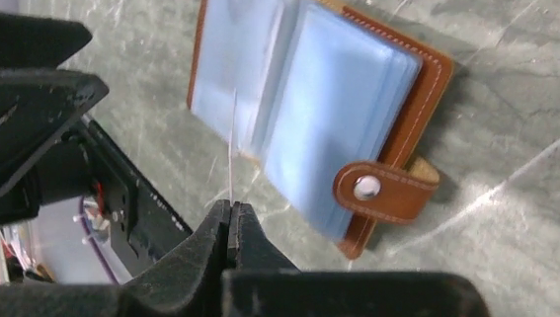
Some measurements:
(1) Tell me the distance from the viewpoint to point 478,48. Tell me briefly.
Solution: Point 478,48 lies at roughly 15.7 cm from the camera.
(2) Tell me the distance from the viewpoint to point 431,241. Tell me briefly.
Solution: Point 431,241 lies at roughly 18.7 cm from the camera.
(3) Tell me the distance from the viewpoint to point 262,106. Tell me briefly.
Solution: Point 262,106 lies at roughly 23.0 cm from the camera.
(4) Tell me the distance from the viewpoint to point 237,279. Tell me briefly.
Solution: Point 237,279 lies at roughly 3.5 cm from the camera.
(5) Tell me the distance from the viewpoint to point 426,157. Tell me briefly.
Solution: Point 426,157 lies at roughly 18.1 cm from the camera.
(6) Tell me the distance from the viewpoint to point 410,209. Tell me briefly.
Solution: Point 410,209 lies at roughly 16.6 cm from the camera.
